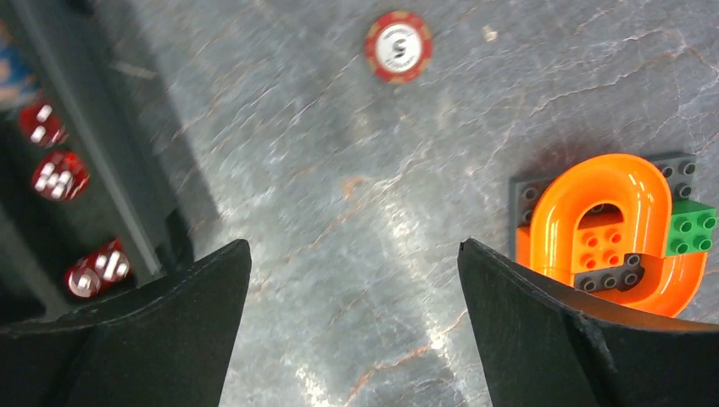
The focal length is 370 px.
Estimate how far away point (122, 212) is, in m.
0.182
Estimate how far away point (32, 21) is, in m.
0.155
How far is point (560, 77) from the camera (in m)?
0.231
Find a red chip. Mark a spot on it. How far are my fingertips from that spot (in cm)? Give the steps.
Where the fingertips would meet: pixel (353, 246), depth ≈ 15.0 cm
Red chip: pixel (398, 41), depth ≈ 21.4 cm
Forward = object depth - fingertip depth = 21.4 - 15.0 = 6.4 cm
Right of the fingertips ≈ 2.5 cm
Down from the fingertips ≈ -11.2 cm
Distance = sqrt(forward^2 + right^2 + down^2) = sqrt(6.4^2 + 2.5^2 + (-11.2)^2) = 13.1 cm
